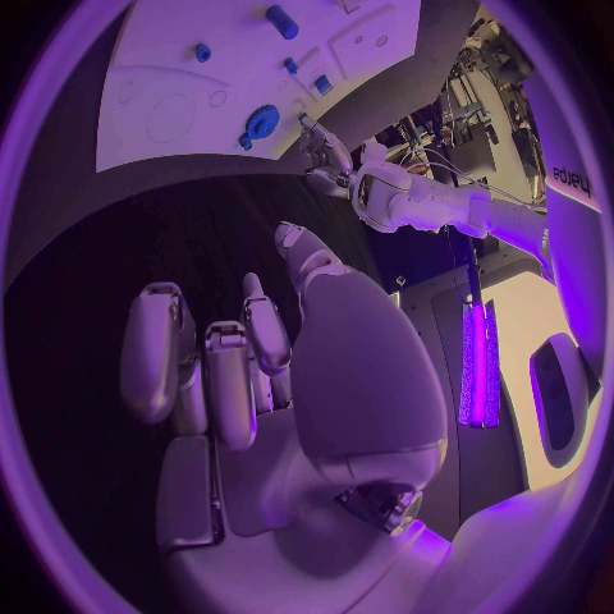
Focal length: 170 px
measured depth of the surface at x=431, y=283: 265.5 cm
measured depth of the surface at x=174, y=143: 15.5 cm
measured depth of the surface at x=251, y=169: 35.5 cm
measured depth of the surface at x=275, y=166: 42.7 cm
measured depth of the surface at x=339, y=124: 38.2 cm
measured depth of the surface at x=429, y=283: 268.7 cm
